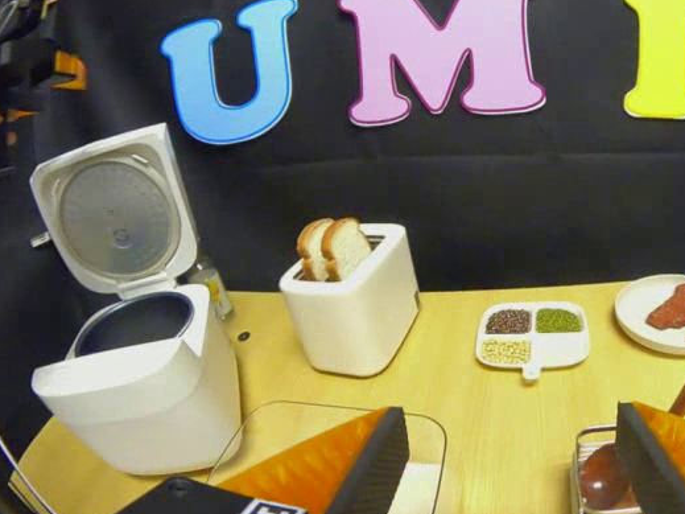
Operator: is the spot at pixel (387, 350) further away than 35in from cam
Answer yes or no.
Robot: no
Operator: i need the depth for the spot at pixel (463, 146)
Tell me briefly.
Robot: Around 27.7in.
Operator: Which is nearer in depth, the spot at pixel (420, 192) or the spot at pixel (556, 123)? Tell me briefly.
Robot: It's the spot at pixel (556, 123).
